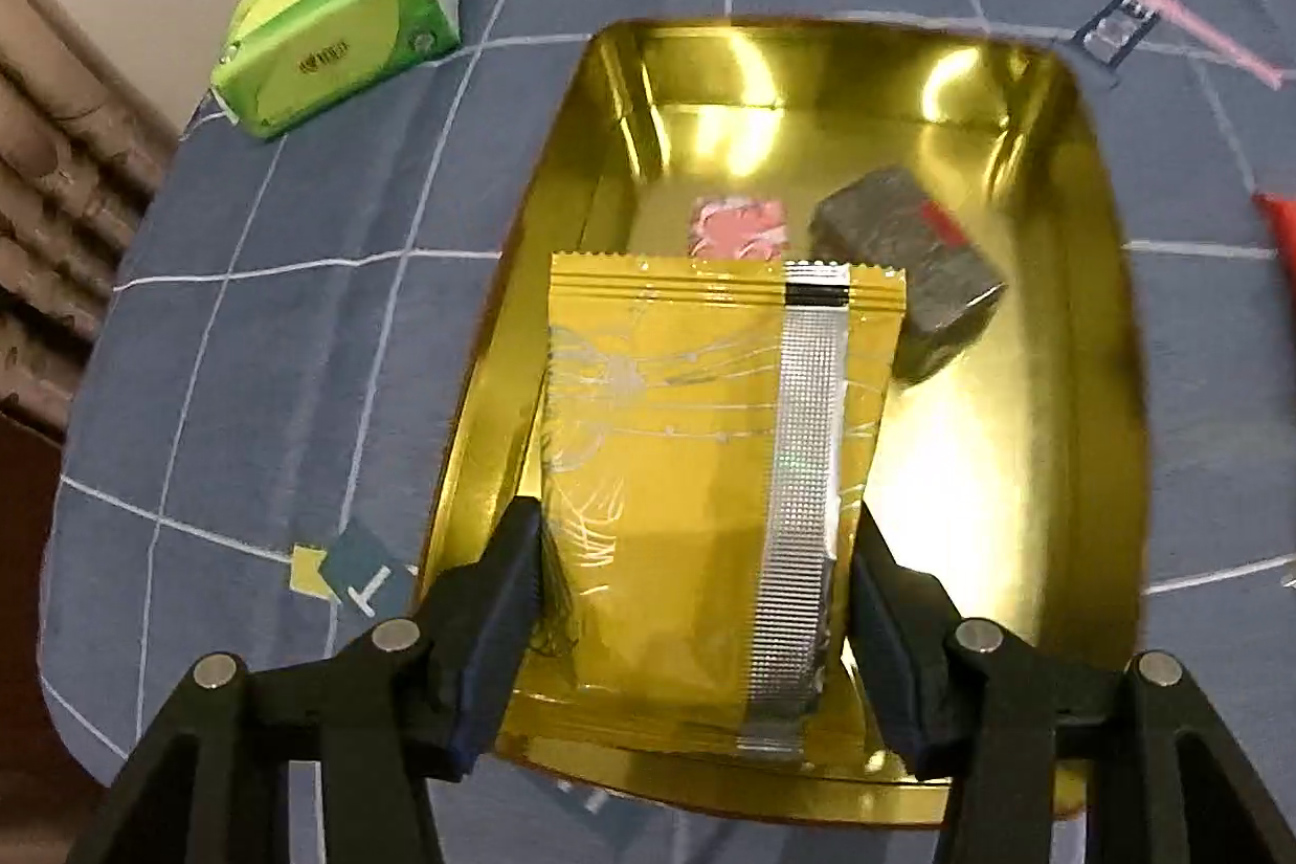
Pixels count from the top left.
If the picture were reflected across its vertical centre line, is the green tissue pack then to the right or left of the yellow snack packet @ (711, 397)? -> right
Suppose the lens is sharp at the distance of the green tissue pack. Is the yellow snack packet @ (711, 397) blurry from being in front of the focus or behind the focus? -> in front of the focus
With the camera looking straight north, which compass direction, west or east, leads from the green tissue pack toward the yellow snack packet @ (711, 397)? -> east
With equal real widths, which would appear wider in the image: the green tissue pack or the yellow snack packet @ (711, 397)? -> the yellow snack packet
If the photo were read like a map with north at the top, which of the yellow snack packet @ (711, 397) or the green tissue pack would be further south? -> the yellow snack packet
